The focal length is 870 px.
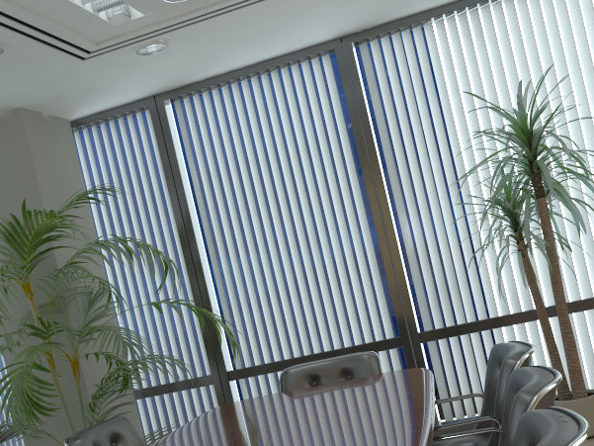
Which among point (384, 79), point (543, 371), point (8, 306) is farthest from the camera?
point (384, 79)

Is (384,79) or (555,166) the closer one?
(555,166)

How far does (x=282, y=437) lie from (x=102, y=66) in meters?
3.09

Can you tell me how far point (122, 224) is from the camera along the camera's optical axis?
23.5 feet

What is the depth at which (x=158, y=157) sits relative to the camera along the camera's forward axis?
7037mm

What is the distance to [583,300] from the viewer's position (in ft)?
20.7

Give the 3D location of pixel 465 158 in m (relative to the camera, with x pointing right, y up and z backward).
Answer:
(1.22, 0.46, -6.61)

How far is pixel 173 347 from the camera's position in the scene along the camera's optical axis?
23.0ft

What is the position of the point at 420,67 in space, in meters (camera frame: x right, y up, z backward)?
(0.90, 1.13, -6.68)

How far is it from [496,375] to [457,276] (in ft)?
7.45

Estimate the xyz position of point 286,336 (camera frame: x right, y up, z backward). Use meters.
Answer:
(-0.09, -0.90, -6.87)

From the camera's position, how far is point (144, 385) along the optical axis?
7.06 meters

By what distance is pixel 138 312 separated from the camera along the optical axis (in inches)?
278

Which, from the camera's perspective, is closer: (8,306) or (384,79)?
(8,306)

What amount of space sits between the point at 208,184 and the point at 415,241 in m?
1.68

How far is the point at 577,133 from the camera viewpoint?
6409 mm

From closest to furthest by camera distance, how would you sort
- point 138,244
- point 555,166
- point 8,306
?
1. point 138,244
2. point 555,166
3. point 8,306

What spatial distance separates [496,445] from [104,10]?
3.02 m

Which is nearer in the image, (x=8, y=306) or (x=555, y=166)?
(x=555, y=166)

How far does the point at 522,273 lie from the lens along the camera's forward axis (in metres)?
5.40

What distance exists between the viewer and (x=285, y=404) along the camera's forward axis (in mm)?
4636

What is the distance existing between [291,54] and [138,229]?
72.1 inches

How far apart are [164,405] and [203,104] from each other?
8.12ft
